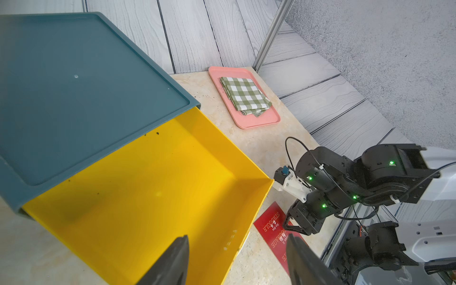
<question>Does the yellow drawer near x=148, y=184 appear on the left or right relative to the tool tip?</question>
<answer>left</answer>
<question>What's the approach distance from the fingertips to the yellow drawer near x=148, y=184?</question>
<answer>~11.7 centimetres</answer>
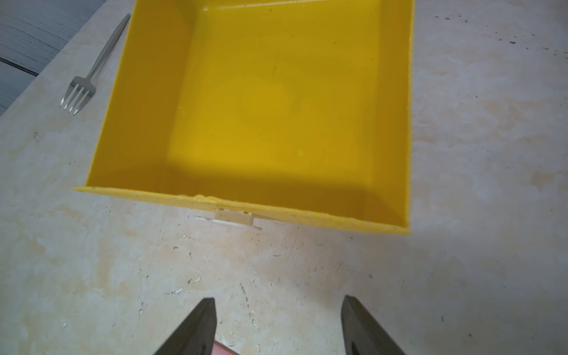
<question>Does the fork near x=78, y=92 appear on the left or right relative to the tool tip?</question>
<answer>left</answer>
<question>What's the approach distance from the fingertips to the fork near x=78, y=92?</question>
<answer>~28.6 centimetres</answer>
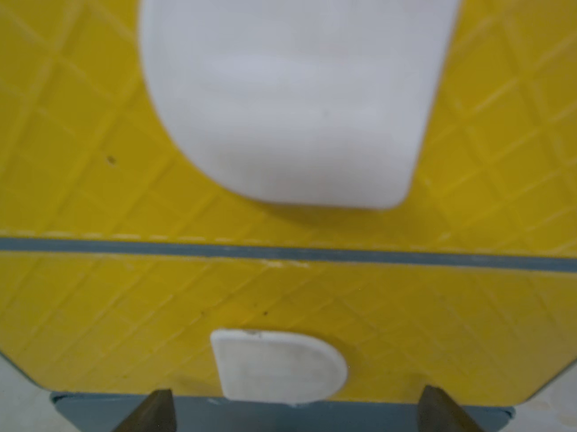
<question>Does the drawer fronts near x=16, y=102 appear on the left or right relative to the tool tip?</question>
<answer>left</answer>
